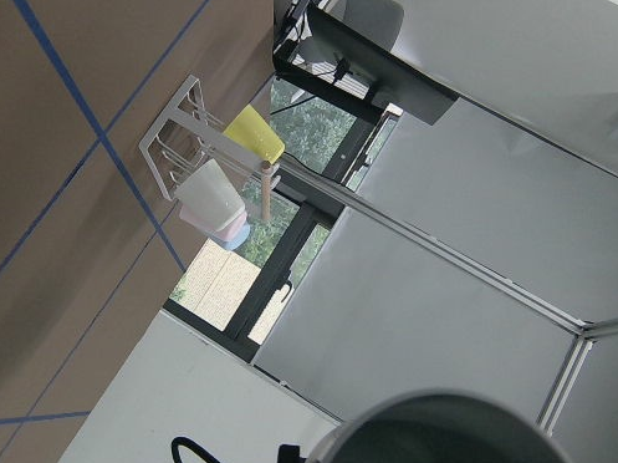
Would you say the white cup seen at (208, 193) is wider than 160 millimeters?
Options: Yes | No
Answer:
No
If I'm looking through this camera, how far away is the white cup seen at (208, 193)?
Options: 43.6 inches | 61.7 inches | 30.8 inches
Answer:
30.8 inches
